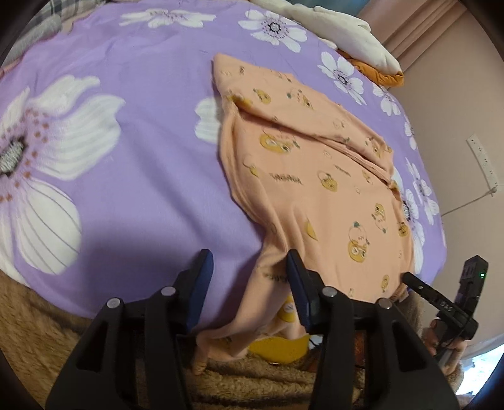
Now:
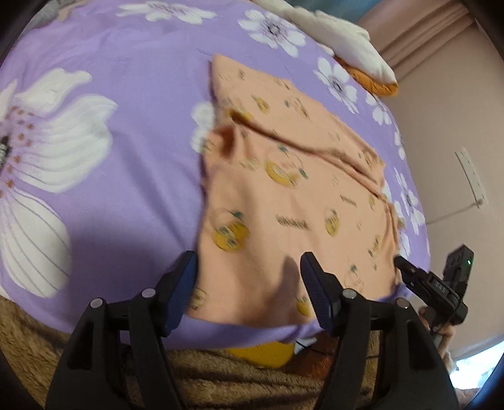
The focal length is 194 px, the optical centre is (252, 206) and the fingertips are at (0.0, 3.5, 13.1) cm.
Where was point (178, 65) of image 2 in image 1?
[181, 65]
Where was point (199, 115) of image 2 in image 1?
[202, 109]
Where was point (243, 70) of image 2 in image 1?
[244, 66]
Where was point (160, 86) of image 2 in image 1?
[165, 85]
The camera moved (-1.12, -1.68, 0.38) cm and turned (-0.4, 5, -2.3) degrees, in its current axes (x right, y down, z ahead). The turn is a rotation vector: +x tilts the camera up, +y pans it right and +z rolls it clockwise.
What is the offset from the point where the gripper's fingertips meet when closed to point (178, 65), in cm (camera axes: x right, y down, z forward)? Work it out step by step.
Match in image 1: (181, 65)
Lens distortion: noticeable, but triangulation still works here
Without the rotation = (181, 65) rotated by (0.4, -5, 2.3) degrees = (167, 55)
Disparity in x = 167 - 178 = -11 px
Pixels from centre = 167 - 252 = -85 px
Depth = (focal length · move right - pixels from centre · move ahead) / disparity = (194 · (-1.12) - (-85) · 0.38) / (-11) = (-217.28 - (-32.3)) / (-11) = -184.98 / (-11) = 16.8 cm
Right of the camera ≈ -8.6 cm
Down from the camera ≈ -16.3 cm
Offset = (right, down, depth) - fingertips = (-8.6, -16.3, 16.8) - (0.0, 3.5, 13.1) = (-8.6, -19.8, 3.7) cm
Between the fingers? no
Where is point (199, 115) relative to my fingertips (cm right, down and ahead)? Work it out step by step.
Match in image 1: (202, 109)
Lens distortion: too large to triangulate
Depth ≈ 15.5 cm
Right of the camera ≈ -4.8 cm
Down from the camera ≈ -8.1 cm
Offset = (right, down, depth) - fingertips = (-4.8, -8.1, 15.5) - (0.0, 3.5, 13.1) = (-4.8, -11.6, 2.4) cm
Between the fingers? no
